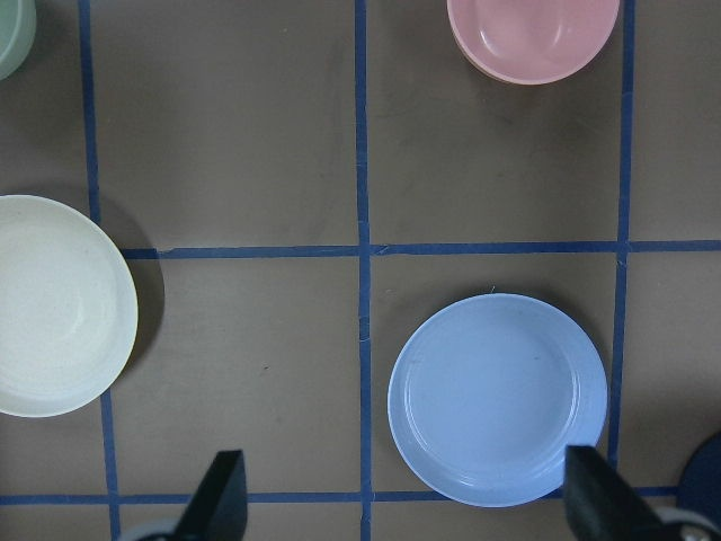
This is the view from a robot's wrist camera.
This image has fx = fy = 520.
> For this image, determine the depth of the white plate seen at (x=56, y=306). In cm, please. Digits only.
47.5
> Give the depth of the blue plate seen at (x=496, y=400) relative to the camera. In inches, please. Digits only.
19.5
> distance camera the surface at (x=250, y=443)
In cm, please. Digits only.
50.1
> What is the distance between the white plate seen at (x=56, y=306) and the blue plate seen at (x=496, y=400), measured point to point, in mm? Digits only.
415
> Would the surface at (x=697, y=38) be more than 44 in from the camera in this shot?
No
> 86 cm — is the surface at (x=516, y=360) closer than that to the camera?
Yes
